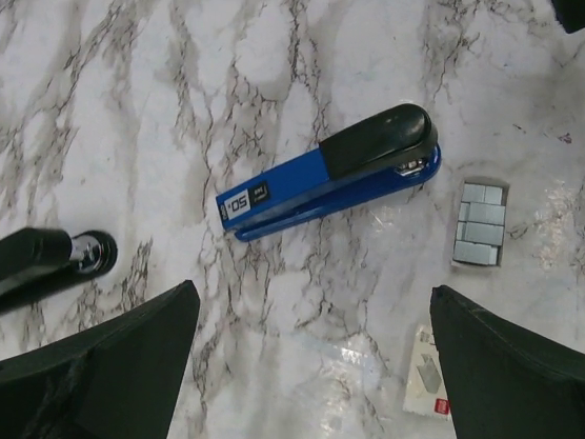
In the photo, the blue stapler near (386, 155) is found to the right of the gripper.
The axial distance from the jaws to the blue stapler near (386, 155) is 10.3 cm.
